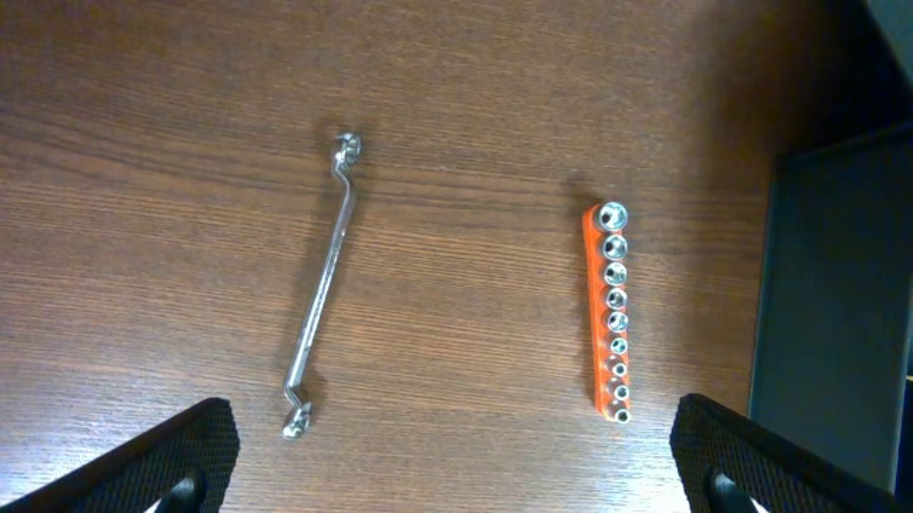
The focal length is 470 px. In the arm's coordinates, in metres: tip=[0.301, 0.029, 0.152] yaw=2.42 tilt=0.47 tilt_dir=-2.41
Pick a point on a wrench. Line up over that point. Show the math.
Wrench: pixel (350, 141)
Where the gripper would land: (437, 322)
Error right in the picture: about -0.048 m
Error up in the picture: about 0.097 m
Picture right, in the arm's axes = (cos(yaw), sin(yaw)) = (cos(2.42), sin(2.42)) = (-0.751, 0.661)
Picture up, in the arm's axes = (-sin(yaw), cos(yaw)) = (-0.661, -0.751)
Move = error right * picture right + error up * picture up = -0.048 * (-0.751, 0.661) + 0.097 * (-0.661, -0.751) = (-0.028, -0.105) m
Target = tip + move = (0.301, 0.029) + (-0.028, -0.105) = (0.273, -0.076) m
Length of the move = sqrt((-0.028)^2 + (-0.105)^2) = 0.109 m
Lined up already (within 0.02 m)? 0.109 >= 0.02, so no
